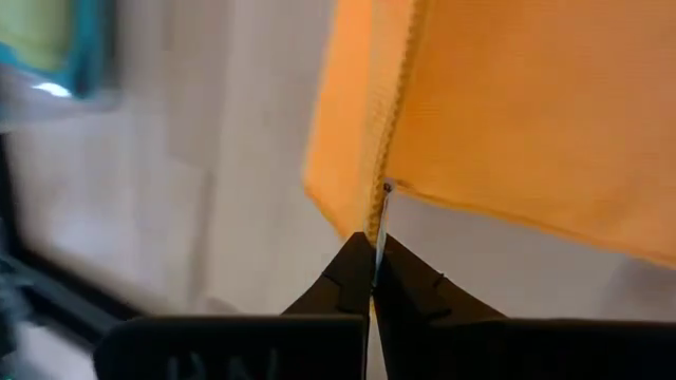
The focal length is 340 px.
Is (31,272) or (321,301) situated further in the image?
(31,272)

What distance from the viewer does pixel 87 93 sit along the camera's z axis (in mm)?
230

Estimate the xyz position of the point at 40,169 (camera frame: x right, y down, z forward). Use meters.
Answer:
(-0.278, -0.022, 0.313)

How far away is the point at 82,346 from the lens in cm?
34.7

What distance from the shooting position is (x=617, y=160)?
0.148 meters

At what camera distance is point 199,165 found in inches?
9.48

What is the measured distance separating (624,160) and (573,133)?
0.024 m

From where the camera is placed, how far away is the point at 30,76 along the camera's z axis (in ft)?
0.742

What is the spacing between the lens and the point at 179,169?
24.9 centimetres

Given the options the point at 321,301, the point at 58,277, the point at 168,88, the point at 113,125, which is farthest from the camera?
the point at 58,277

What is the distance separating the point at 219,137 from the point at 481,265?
180mm

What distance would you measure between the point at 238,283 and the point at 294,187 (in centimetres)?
9.8

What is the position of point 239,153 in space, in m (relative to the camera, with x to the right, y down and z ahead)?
(-0.067, -0.026, 0.225)

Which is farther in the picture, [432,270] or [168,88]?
[168,88]

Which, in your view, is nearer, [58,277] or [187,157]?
[187,157]

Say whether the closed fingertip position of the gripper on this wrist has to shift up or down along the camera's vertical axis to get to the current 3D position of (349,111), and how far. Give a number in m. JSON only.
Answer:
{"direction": "up", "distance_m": 0.062}

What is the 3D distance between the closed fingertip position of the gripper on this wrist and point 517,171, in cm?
9.7

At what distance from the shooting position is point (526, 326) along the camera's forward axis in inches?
1.38

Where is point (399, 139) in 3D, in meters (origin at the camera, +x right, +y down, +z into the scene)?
(0.030, -0.028, 0.177)

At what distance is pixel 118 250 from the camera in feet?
1.006

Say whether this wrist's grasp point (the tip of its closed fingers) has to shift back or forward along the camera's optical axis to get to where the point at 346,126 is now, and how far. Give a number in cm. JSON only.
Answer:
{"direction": "forward", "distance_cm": 7.2}

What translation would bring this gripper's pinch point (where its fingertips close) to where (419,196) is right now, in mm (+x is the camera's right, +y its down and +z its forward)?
(33, -17, 78)

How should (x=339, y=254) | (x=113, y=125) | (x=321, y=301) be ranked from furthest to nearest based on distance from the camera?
(x=113, y=125) > (x=339, y=254) > (x=321, y=301)

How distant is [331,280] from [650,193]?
0.156 meters

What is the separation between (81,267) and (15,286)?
0.086 m

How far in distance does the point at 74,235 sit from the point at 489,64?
14.96 inches

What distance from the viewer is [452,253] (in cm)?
19.1
